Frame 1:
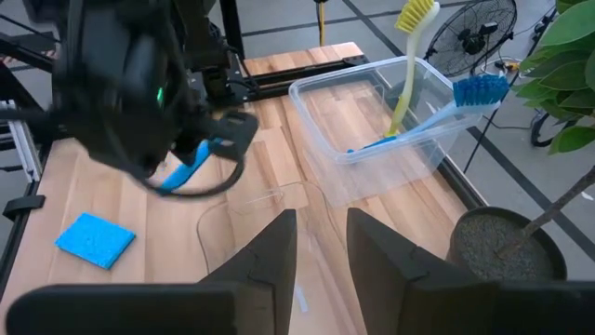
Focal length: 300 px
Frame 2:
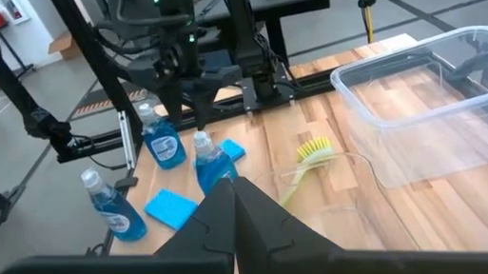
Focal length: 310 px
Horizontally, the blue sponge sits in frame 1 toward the left.
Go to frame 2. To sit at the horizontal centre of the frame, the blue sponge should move right.
